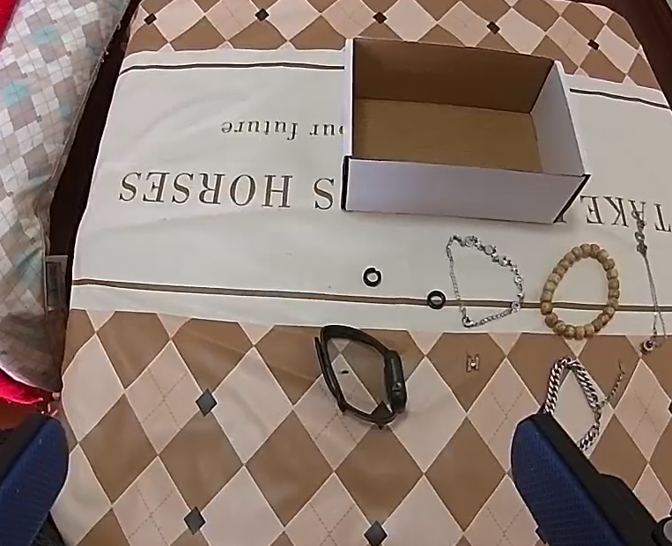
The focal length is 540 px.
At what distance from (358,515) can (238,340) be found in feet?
0.48

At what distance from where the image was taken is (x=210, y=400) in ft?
1.18

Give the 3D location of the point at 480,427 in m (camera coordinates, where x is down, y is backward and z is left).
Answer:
(0.107, -0.357, -0.102)

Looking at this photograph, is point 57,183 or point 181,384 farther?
point 57,183

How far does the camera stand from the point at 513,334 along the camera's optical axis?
1.258 feet

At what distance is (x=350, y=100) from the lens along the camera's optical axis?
372 millimetres

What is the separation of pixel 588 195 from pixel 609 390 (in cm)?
16.8

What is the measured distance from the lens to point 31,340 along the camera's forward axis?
0.47 metres

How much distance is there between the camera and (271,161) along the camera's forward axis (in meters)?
0.43

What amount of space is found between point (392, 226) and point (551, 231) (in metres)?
0.13

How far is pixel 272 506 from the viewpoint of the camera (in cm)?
33.2

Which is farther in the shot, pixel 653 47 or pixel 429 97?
pixel 653 47

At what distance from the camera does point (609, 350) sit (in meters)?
0.38

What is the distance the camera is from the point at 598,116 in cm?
46.9

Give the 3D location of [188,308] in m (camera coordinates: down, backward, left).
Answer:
(0.026, -0.383, 0.107)

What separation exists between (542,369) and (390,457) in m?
0.13

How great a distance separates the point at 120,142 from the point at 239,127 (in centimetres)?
10.8

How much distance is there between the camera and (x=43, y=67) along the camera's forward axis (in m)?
0.47

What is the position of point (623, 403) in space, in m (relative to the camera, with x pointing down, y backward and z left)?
(0.100, -0.364, -0.221)

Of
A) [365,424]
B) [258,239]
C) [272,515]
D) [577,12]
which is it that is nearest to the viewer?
[272,515]

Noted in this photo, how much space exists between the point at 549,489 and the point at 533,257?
1.108 ft

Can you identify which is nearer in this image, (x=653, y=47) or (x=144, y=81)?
(x=144, y=81)

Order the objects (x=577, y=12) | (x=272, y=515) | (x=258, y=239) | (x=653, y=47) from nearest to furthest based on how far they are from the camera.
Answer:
(x=272, y=515)
(x=258, y=239)
(x=577, y=12)
(x=653, y=47)
